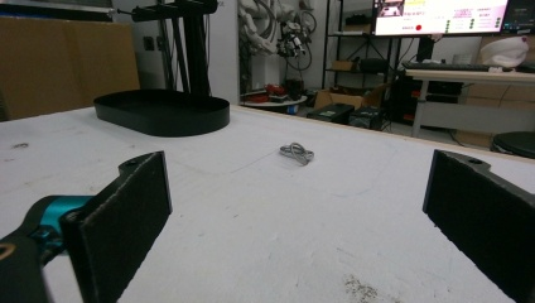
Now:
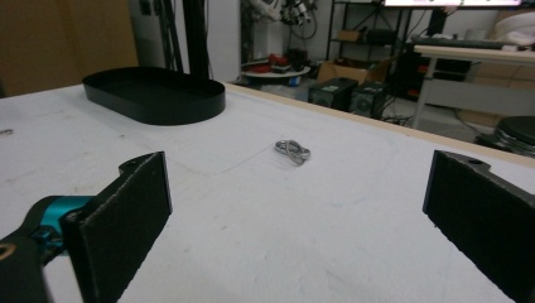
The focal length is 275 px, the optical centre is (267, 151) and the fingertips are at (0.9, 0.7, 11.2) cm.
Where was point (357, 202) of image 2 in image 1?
[362, 193]
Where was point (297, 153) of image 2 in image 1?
[301, 154]
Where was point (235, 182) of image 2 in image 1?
[243, 180]
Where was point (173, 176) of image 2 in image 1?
[183, 176]
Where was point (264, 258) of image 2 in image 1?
[276, 239]
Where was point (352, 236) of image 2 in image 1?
[359, 220]
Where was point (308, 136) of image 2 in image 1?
[311, 143]
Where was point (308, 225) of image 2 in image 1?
[316, 212]
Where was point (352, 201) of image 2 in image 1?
[357, 192]
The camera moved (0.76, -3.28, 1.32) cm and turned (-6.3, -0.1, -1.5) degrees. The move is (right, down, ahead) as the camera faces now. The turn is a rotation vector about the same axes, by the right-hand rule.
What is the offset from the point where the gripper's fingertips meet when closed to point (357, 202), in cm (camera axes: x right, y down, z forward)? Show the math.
In image 1: (362, 193)
Lens distortion: small
With the camera's turn undone = (362, 193) rotated by (6.3, 0.1, 1.5) degrees = (361, 165)
Shift in y = 165 - 202 = -37 px
Pixels from centre = 165 - 151 = 14 px
Depth = (focal length · move down - pixels from centre · move ahead) / shift = (275 · (-3.28) - 14 · 1.32) / (-37) = (-902 - 18.48) / (-37) = -920.48 / (-37) = 24.9 cm
Right of the camera = (x - centre x) · depth / focal length = (357 - 267) · 24.9 / 275 = 8.1 cm
Down from the camera = (y - centre y) · depth / focal length = (202 - 151) · 24.9 / 275 = 4.6 cm
From the fingertips = (right, down, depth) - fingertips = (8.1, 4.6, 24.9) - (0.9, 0.7, 11.2) = (7.2, 3.9, 13.7) cm
Would closing now pinch that exact spot? no
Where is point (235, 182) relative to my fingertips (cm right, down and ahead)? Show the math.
In image 1: (243, 180)
Lens distortion: small
With the camera's turn undone = (243, 180) rotated by (6.3, 0.1, 1.5) degrees = (243, 149)
Shift in y = 149 - 182 = -33 px
Pixels from centre = 149 - 151 = -2 px
Depth = (focal length · move down - pixels from centre · move ahead) / shift = (275 · (-3.28) - (-2) · 1.32) / (-33) = (-902 - (-2.64)) / (-33) = -899.36 / (-33) = 27.3 cm
Right of the camera = (x - centre x) · depth / focal length = (235 - 267) · 27.3 / 275 = -3.2 cm
Down from the camera = (y - centre y) · depth / focal length = (182 - 151) · 27.3 / 275 = 3.1 cm
From the fingertips = (right, down, depth) - fingertips = (-3.2, 3.1, 27.3) - (0.9, 0.7, 11.2) = (-4.1, 2.4, 16.1) cm
Would closing now pinch that exact spot? no
